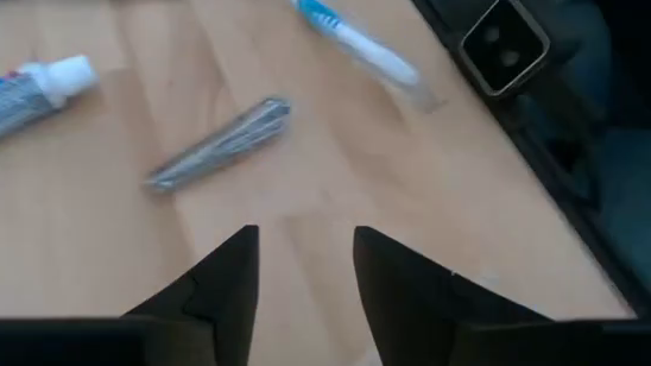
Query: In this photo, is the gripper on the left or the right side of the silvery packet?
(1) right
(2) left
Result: (1)
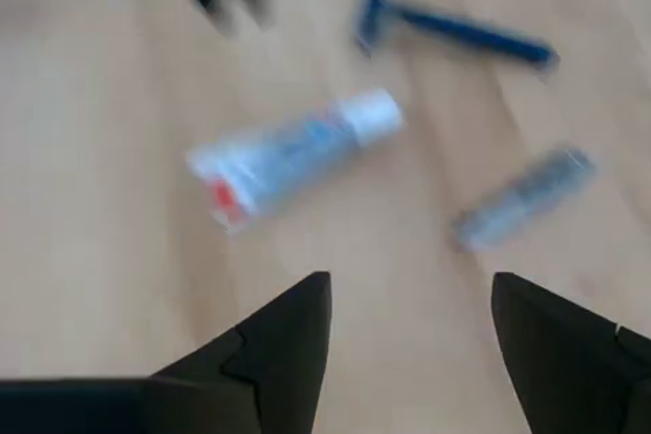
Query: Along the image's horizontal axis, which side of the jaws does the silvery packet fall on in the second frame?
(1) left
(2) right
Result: (2)
